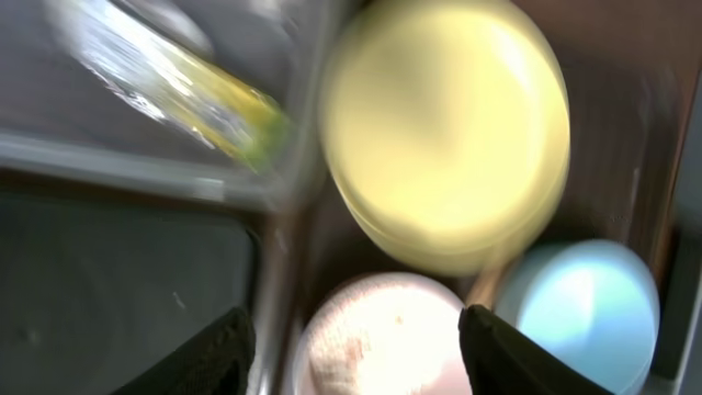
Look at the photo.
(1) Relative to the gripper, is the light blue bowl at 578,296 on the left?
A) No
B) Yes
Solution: A
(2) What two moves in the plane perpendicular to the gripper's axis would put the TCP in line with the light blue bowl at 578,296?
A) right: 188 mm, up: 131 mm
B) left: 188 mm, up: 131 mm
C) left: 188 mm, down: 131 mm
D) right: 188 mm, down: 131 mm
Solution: D
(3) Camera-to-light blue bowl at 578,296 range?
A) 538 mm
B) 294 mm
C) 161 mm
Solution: B
